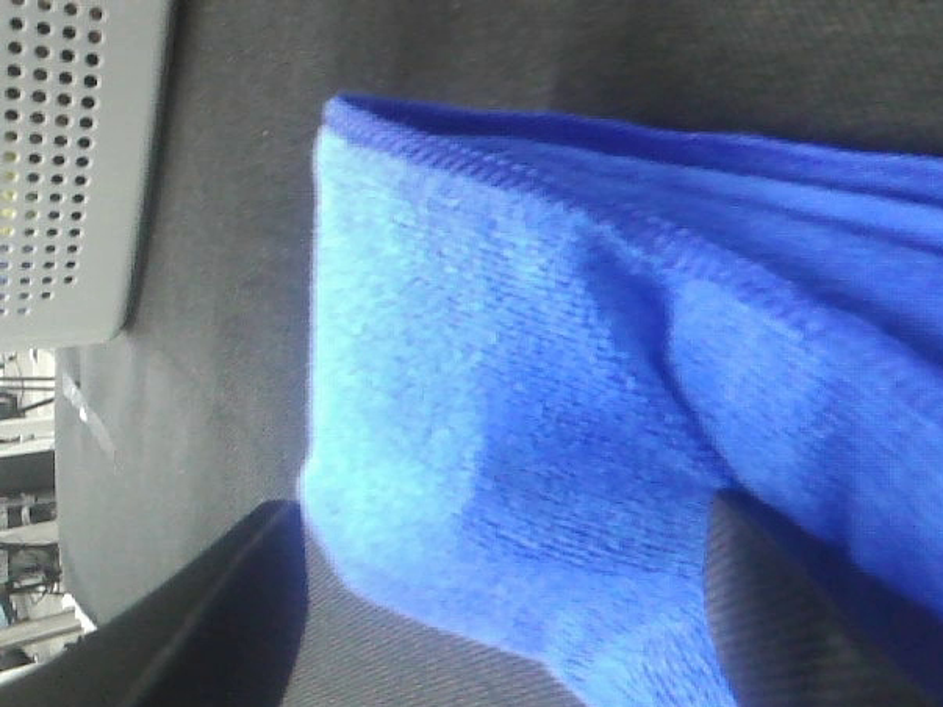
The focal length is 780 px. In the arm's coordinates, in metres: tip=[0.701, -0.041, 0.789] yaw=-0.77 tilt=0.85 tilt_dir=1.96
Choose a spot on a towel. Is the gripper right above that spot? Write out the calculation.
Towel: pixel (518, 391)
Spot straight below the gripper: (568, 530)
Offset right in the picture ≈ -0.007 m
Offset up in the picture ≈ 0.023 m
Picture right, in the arm's axes = (cos(yaw), sin(yaw)) = (cos(-0.77), sin(-0.77)) = (0.718, -0.696)
Picture up, in the arm's axes = (-sin(yaw), cos(yaw)) = (0.696, 0.718)
Move = offset right × picture right + offset up × picture up = -0.007 × (0.718, -0.696) + 0.023 × (0.696, 0.718) = (0.011, 0.021) m
Goal = tip + move = (0.701, -0.041) + (0.011, 0.021) = (0.712, -0.020) m
Length of the move = √(0.011² + 0.021²) = 0.024 m
Lined up (within 0.02 m)? 0.024 ≥ 0.02, so no
